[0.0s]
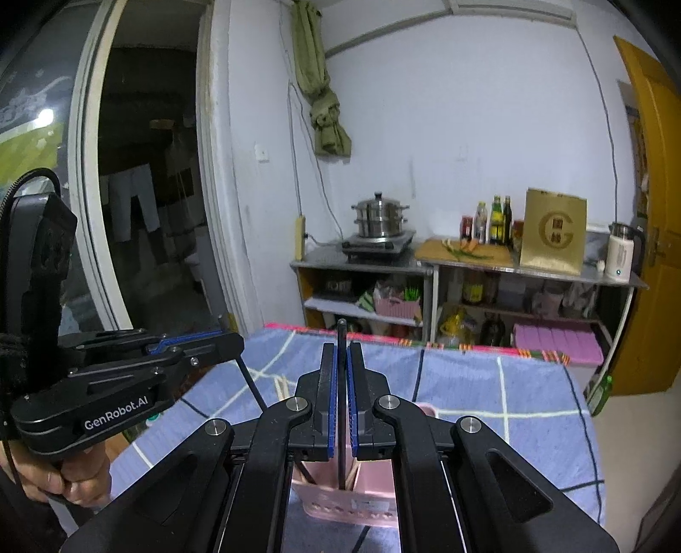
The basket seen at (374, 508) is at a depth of 194 millimeters.
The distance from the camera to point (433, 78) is 1076 millimeters.
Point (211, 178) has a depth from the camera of 1043 millimeters.
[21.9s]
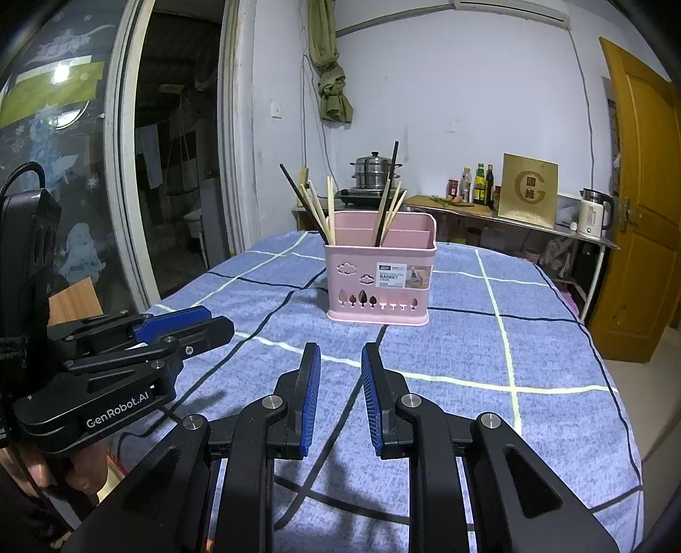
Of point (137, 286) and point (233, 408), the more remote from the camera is point (137, 286).
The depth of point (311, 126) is 1438 millimeters.
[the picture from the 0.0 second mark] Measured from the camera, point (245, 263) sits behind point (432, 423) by 1111 millimeters.
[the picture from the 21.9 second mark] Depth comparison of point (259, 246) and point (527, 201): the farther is point (527, 201).
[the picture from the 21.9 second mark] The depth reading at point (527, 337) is 291 millimeters.
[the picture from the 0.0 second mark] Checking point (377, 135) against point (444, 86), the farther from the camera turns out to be point (377, 135).
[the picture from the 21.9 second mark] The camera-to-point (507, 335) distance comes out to 302 millimeters.
